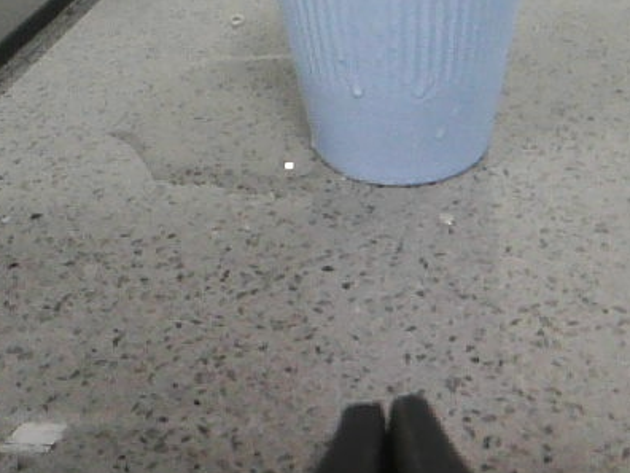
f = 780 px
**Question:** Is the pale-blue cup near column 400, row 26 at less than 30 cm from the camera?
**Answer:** yes

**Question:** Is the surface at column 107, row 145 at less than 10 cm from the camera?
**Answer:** no

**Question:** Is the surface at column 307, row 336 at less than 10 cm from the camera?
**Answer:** no

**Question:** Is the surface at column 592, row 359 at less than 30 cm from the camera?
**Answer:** yes

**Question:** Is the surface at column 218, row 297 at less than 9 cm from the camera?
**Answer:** no

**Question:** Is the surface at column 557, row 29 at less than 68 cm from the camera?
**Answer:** yes

